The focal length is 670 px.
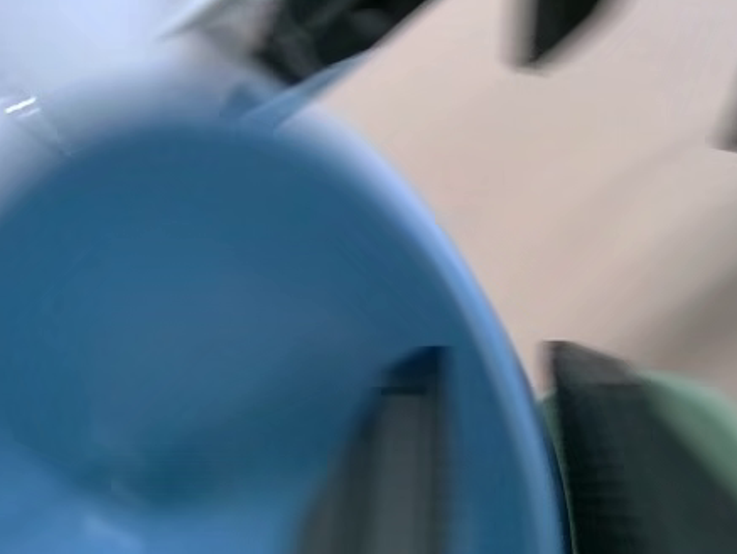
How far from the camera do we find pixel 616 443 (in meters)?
0.067

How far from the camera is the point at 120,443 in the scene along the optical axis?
0.143 meters

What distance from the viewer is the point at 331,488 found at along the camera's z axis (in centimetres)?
6.9

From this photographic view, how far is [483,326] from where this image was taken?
80 millimetres

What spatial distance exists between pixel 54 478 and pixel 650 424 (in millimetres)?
128

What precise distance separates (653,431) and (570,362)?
0.043ft

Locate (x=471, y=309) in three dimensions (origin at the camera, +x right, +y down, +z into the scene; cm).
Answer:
(1.3, 0.4, 8.1)

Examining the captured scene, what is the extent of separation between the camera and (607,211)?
30.7 centimetres

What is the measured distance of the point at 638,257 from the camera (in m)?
0.281

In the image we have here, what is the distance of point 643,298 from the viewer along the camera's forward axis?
0.878 ft

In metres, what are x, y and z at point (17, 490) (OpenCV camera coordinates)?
(-0.074, 0.045, 0.145)

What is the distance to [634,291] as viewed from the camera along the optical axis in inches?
10.71

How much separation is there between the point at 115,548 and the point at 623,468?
119 millimetres

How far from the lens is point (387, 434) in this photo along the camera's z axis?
0.232 feet

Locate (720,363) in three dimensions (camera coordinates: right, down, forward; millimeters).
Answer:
(128, 32, 229)
